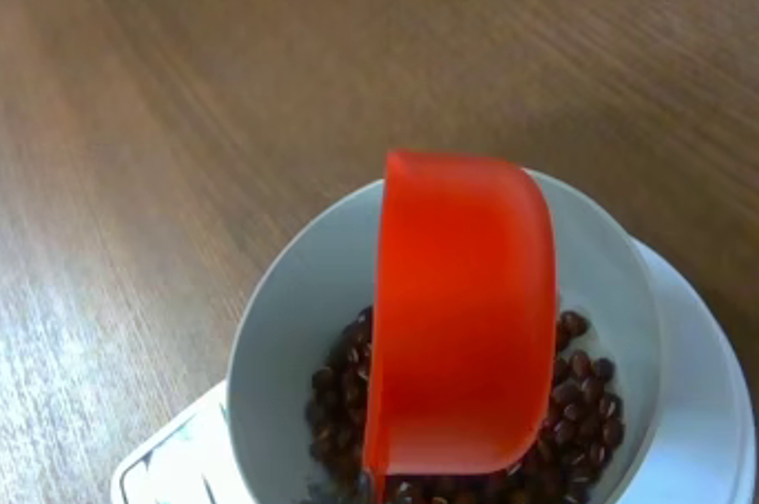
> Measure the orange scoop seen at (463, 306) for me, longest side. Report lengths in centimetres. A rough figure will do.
Around 5 cm, longest side.
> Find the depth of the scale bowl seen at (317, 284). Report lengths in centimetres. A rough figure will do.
That's 23 cm.
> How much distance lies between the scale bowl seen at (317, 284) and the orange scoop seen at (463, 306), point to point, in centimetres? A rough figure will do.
roughly 13 cm
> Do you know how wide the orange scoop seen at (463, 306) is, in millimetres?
About 26 mm, judging by the image.
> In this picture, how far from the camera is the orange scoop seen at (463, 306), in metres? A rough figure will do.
It's about 0.10 m away.
